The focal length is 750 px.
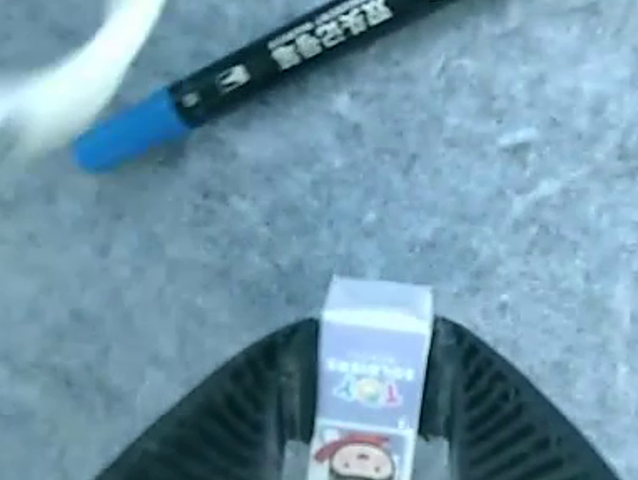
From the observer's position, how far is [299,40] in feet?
0.494

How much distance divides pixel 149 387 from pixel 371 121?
0.286 feet

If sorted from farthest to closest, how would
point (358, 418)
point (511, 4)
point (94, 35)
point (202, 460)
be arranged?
point (94, 35), point (511, 4), point (358, 418), point (202, 460)

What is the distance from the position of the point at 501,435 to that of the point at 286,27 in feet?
0.304

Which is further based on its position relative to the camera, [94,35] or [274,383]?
[94,35]

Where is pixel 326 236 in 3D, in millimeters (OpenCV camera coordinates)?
(2, -1, 171)

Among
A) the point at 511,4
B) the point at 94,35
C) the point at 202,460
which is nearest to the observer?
the point at 202,460

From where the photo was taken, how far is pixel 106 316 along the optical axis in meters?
0.192

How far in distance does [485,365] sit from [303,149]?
2.80 inches

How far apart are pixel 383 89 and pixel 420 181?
0.83 inches

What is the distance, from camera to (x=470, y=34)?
0.149 meters

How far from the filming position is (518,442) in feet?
0.321

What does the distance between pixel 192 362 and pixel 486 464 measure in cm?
10.7

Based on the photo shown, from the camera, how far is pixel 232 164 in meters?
0.172

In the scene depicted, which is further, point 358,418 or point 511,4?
point 511,4

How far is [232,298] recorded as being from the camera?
0.595 feet

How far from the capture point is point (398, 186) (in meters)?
0.163

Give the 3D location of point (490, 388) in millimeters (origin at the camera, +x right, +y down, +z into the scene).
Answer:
(25, 22, 109)

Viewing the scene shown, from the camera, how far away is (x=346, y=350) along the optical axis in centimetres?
11.7

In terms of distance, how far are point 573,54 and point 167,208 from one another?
0.097 meters

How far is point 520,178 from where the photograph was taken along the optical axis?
6.09 inches

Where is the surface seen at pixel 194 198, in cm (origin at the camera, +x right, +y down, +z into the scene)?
(-2.8, -1.0, 17.7)
